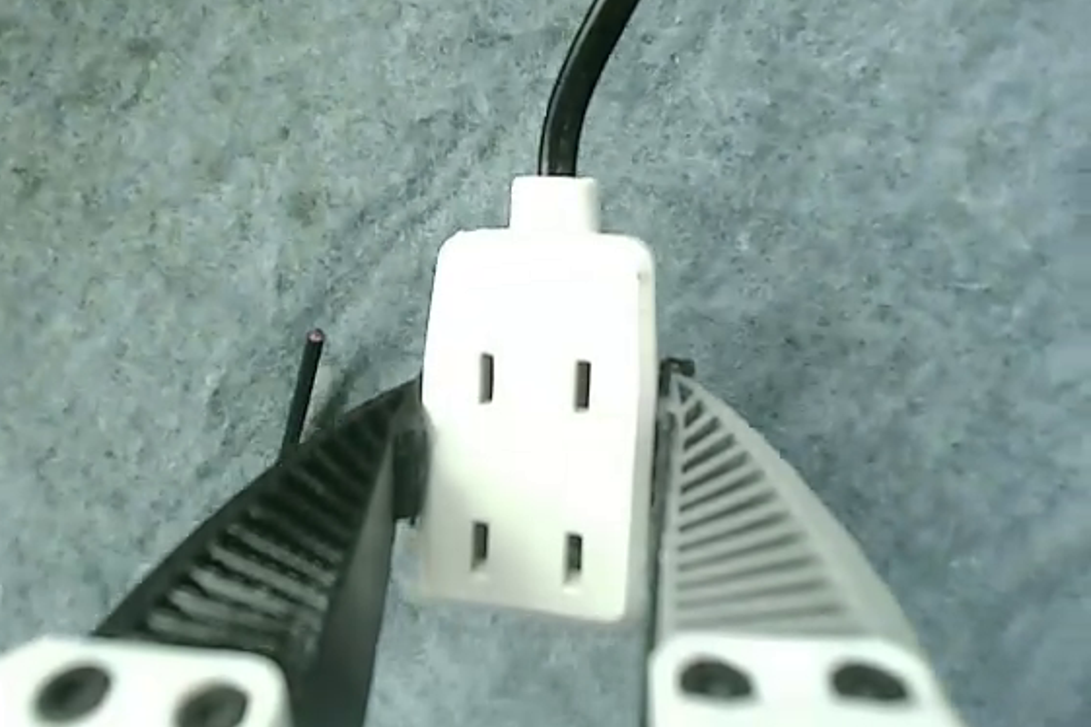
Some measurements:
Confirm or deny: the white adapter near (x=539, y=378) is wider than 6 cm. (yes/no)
No.

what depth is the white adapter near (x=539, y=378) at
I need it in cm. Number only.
11.5

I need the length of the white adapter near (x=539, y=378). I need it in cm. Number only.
5.7

